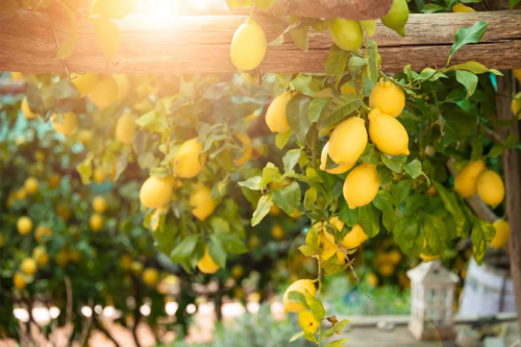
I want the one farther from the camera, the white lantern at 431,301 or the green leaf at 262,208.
the white lantern
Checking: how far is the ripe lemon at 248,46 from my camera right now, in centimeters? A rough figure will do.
138 cm
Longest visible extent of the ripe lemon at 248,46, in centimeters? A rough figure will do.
9 cm
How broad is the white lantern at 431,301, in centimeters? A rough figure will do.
15 cm
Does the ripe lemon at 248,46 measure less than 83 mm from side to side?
yes
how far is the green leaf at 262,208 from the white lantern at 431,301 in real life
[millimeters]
1398 mm
